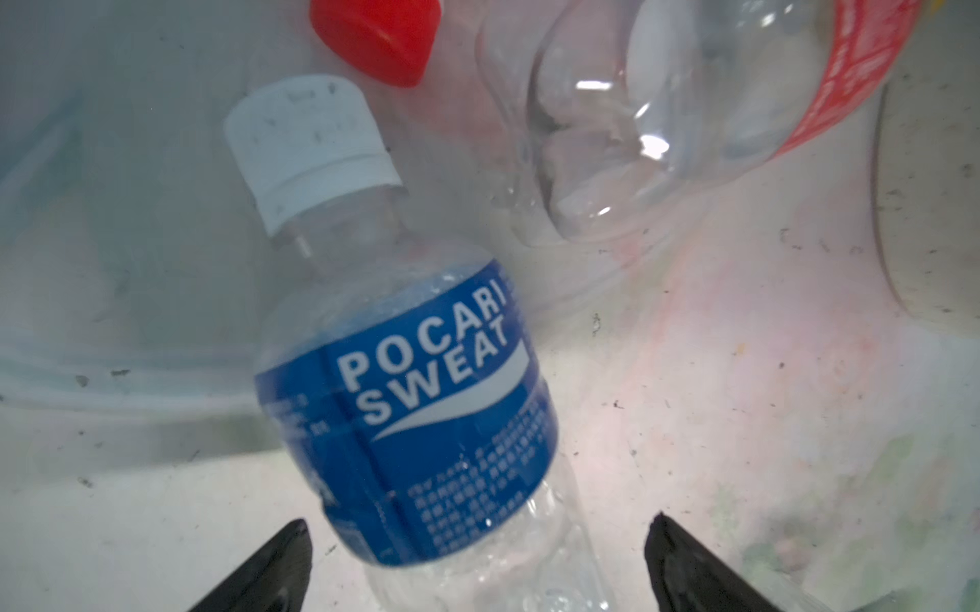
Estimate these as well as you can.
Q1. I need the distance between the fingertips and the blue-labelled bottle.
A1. 5.4 cm

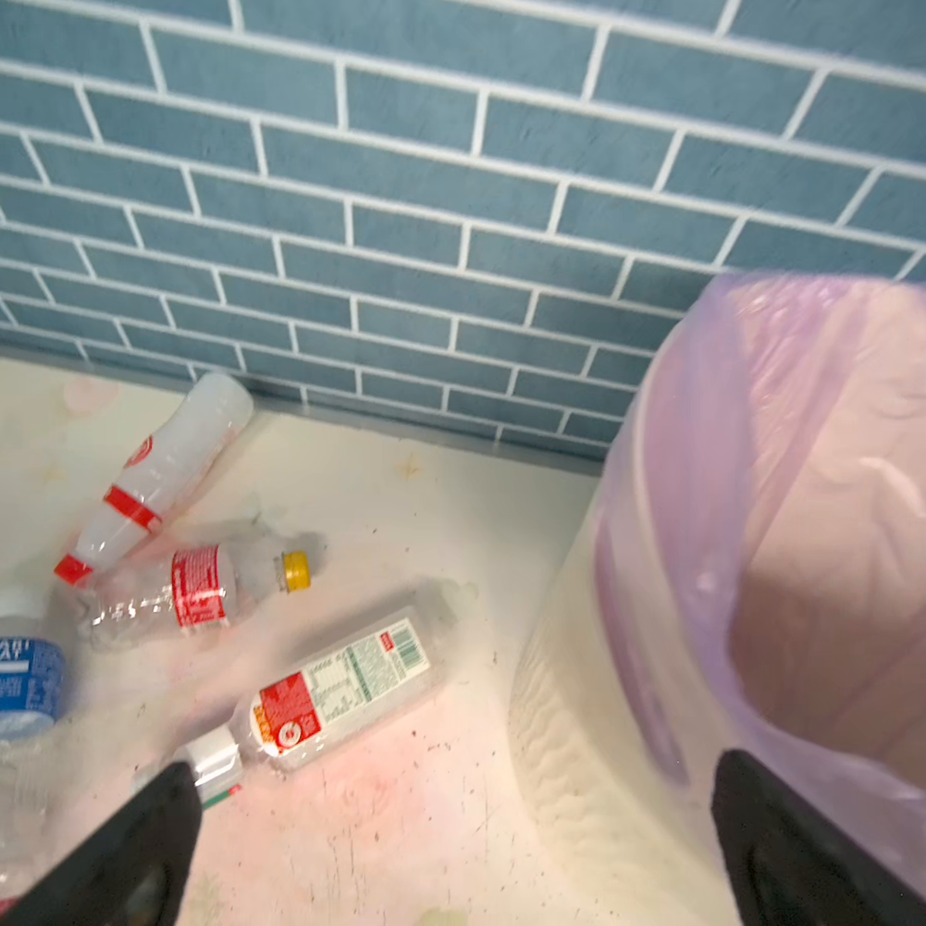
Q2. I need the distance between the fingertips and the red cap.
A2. 44.0 cm

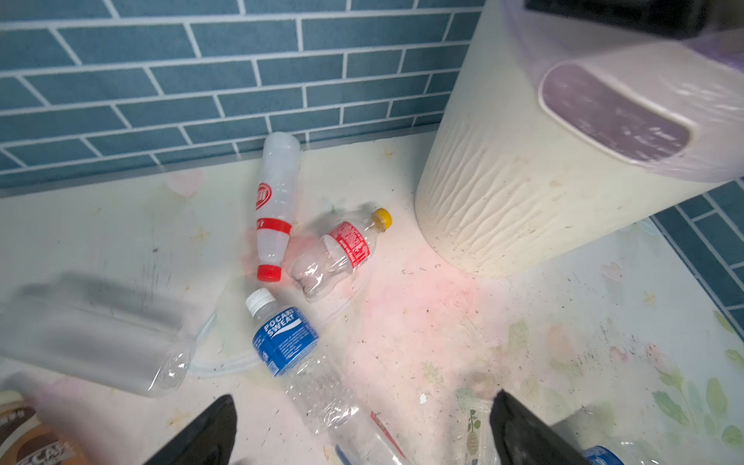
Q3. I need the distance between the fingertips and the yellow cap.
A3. 30.0 cm

